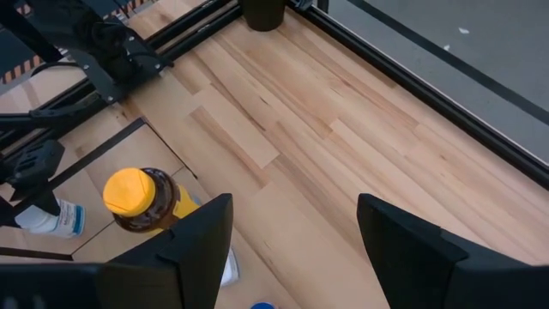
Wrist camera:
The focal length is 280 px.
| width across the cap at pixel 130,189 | 49 mm. |
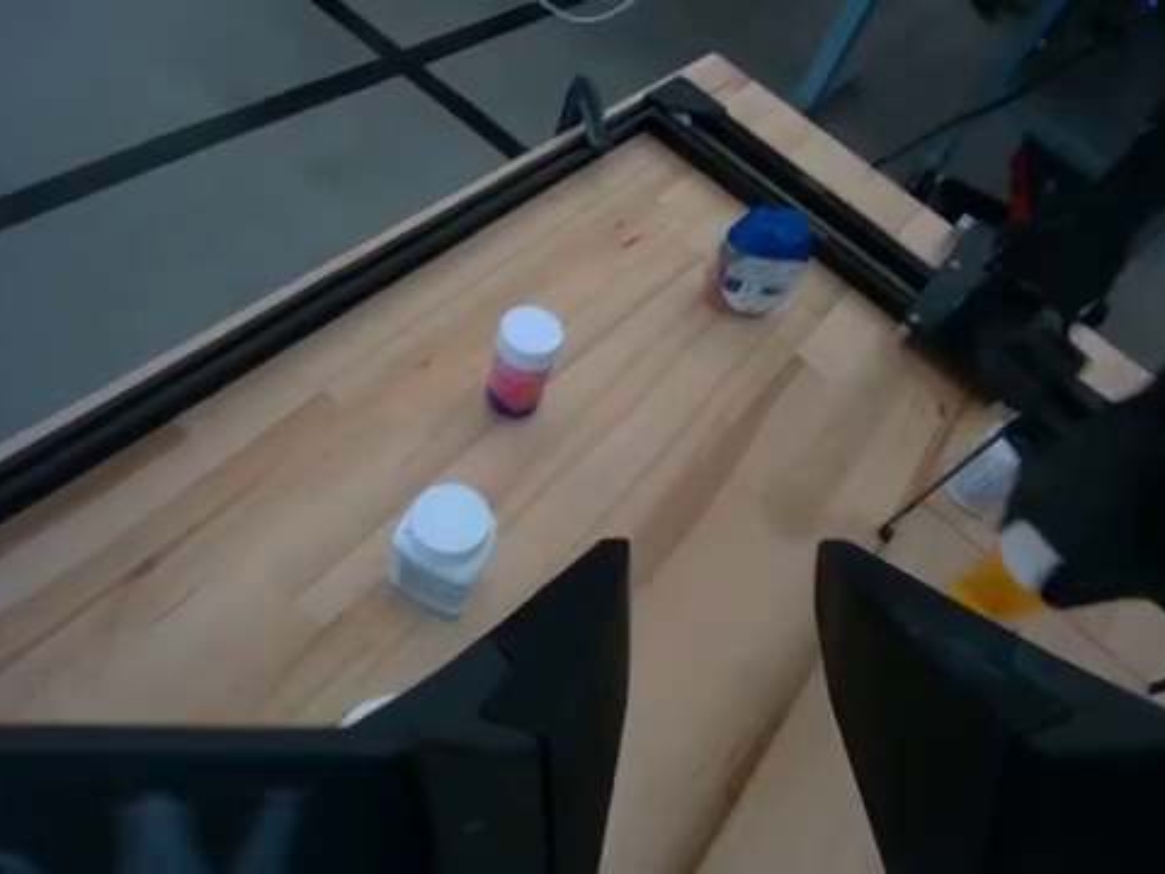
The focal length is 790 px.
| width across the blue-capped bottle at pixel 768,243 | 67 mm. |
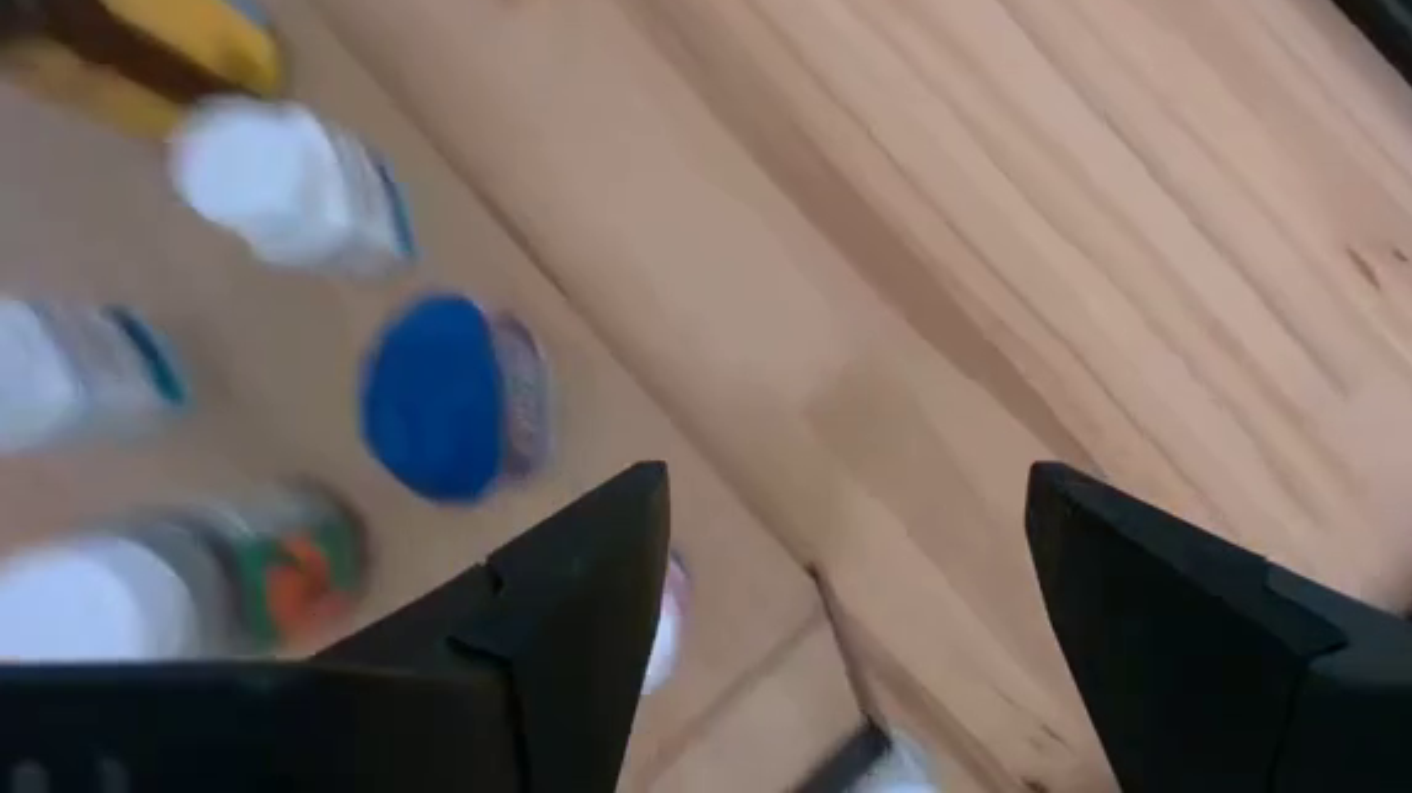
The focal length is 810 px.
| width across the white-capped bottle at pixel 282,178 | 54 mm. |
